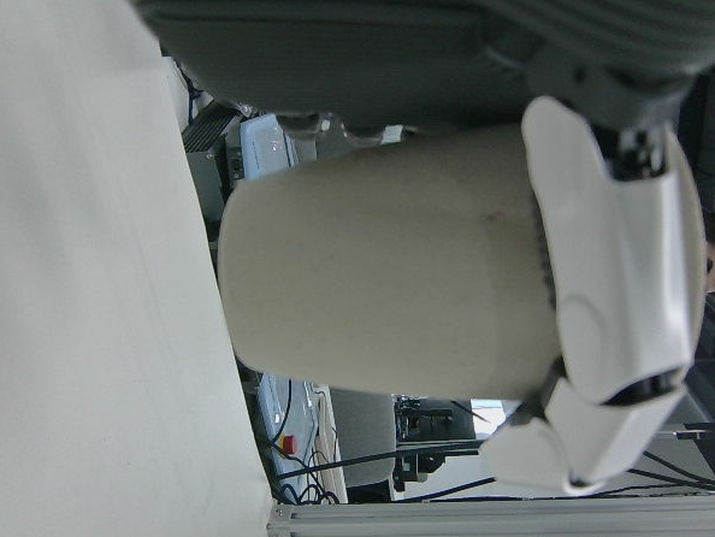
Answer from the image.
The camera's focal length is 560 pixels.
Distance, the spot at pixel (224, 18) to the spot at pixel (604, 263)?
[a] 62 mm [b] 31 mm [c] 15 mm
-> [a]
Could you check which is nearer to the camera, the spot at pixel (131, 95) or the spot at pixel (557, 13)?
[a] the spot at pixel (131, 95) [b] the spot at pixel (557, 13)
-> [b]
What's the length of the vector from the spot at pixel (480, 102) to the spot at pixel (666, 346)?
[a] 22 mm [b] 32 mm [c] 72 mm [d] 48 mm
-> [d]
